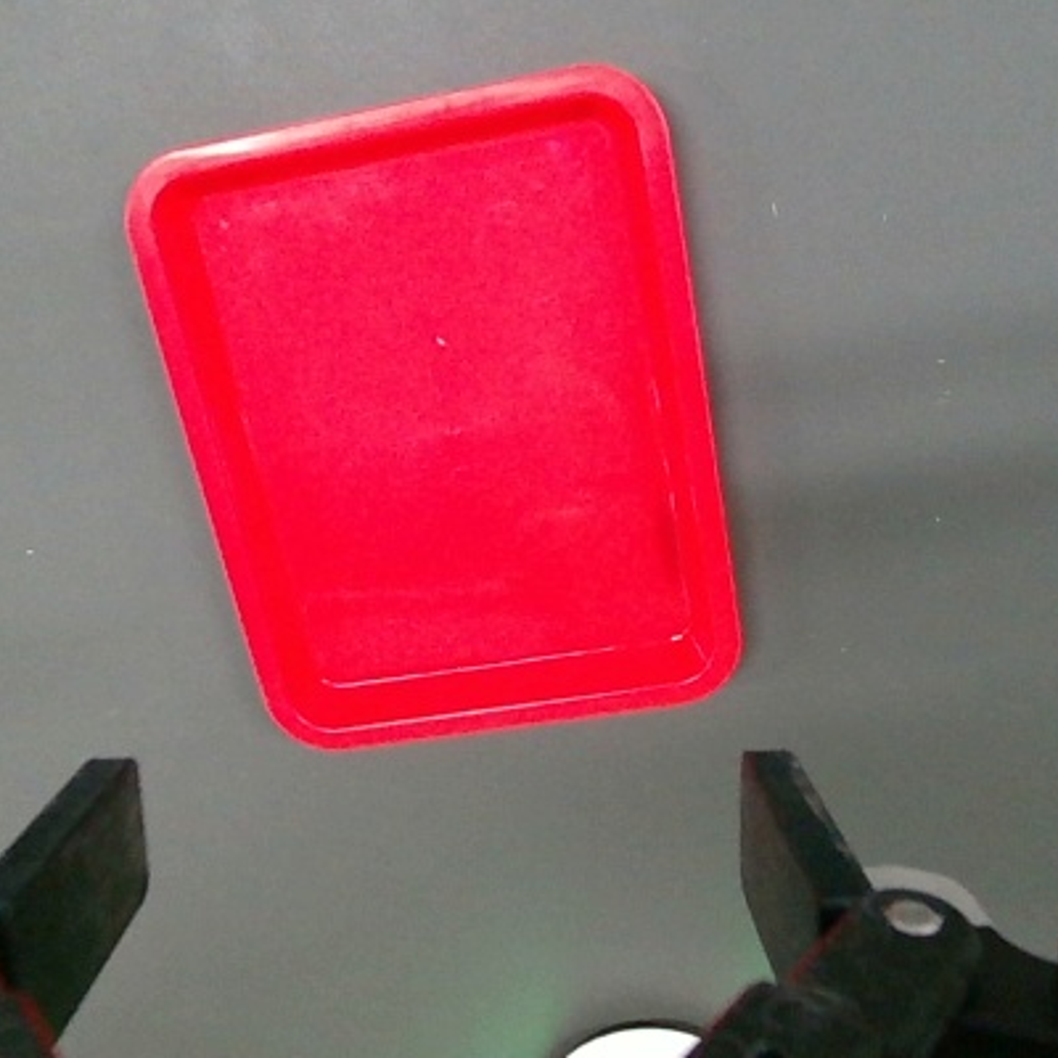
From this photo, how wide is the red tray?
approximately 266mm
